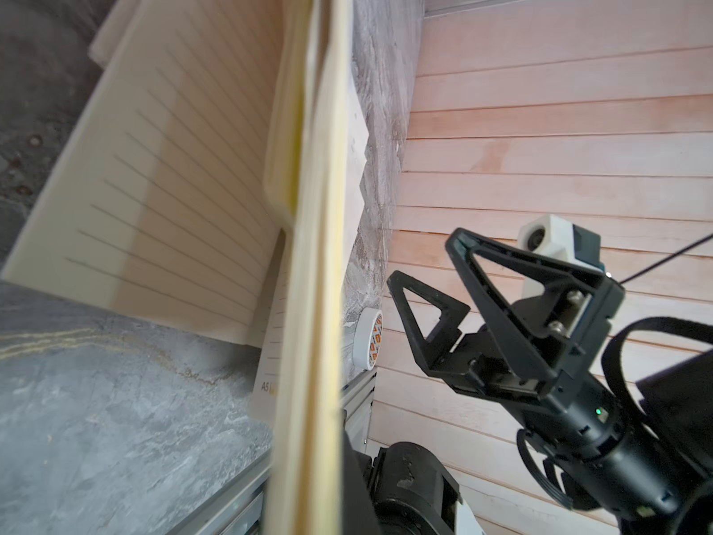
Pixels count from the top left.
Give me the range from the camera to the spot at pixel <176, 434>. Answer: From the viewpoint of this photo, the spot at pixel <176, 434> is 14.7 cm away.
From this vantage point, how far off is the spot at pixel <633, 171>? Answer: The camera sees the spot at pixel <633, 171> at a depth of 55.6 cm.
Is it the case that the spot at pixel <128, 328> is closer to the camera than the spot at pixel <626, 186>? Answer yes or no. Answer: Yes
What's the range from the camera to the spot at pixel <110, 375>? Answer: The camera depth at the spot at pixel <110, 375> is 11.2 cm.
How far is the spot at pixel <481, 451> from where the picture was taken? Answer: In camera coordinates, the spot at pixel <481, 451> has a depth of 57.9 cm.
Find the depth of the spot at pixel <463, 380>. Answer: From the viewpoint of this photo, the spot at pixel <463, 380> is 22.6 cm away.
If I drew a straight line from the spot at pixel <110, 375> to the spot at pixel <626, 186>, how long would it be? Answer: The vector from the spot at pixel <110, 375> to the spot at pixel <626, 186> has a length of 72.5 cm.
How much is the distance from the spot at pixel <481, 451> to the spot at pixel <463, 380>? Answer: The spot at pixel <481, 451> and the spot at pixel <463, 380> sit about 45.5 cm from each other.
